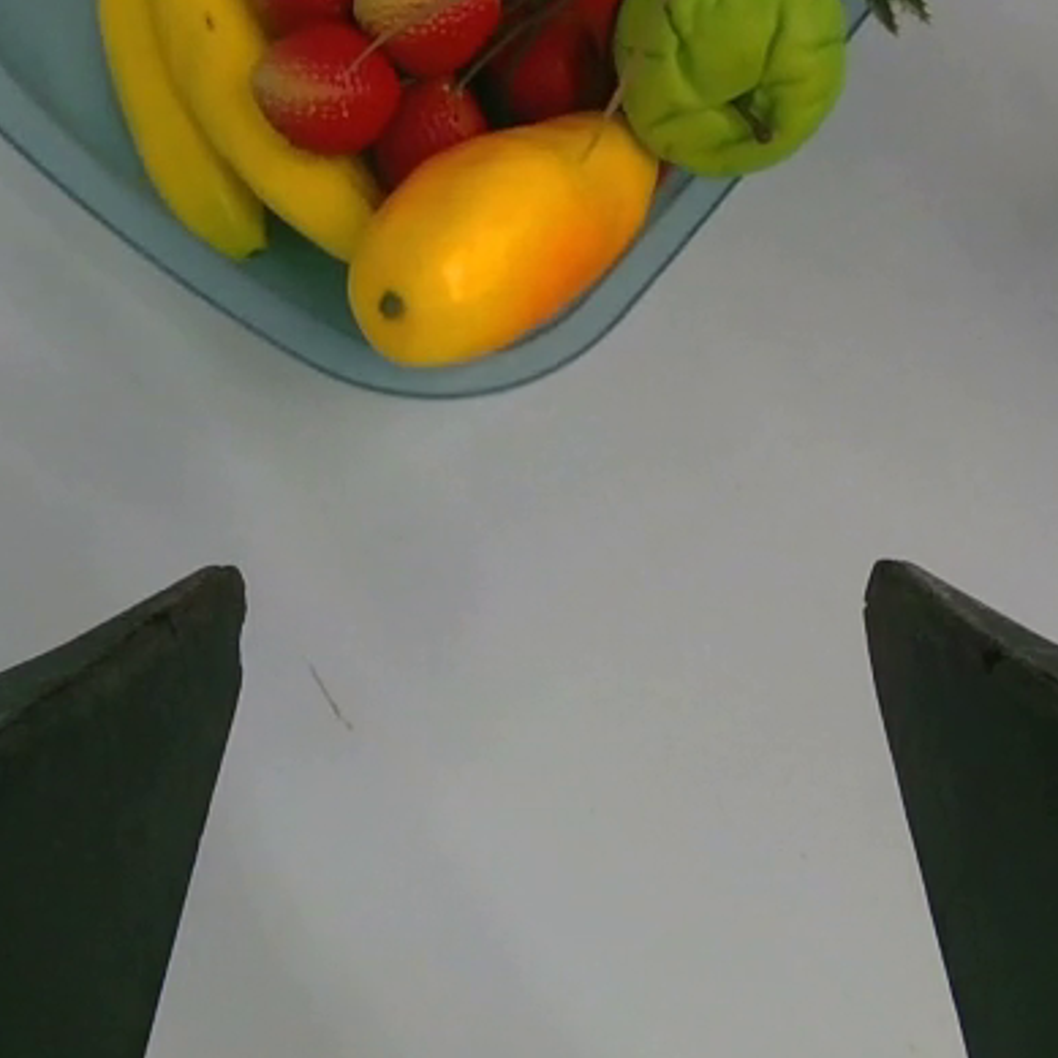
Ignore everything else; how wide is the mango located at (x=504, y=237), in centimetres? 5.8 cm, roughly.
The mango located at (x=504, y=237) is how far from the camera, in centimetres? 30.0 cm, roughly.
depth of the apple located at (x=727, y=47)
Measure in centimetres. About 30.3 cm.
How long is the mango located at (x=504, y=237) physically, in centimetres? I'd say 10.4 cm.
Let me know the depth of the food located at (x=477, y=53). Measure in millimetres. About 342 mm.
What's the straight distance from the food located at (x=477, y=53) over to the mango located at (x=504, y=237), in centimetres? 8.0 cm
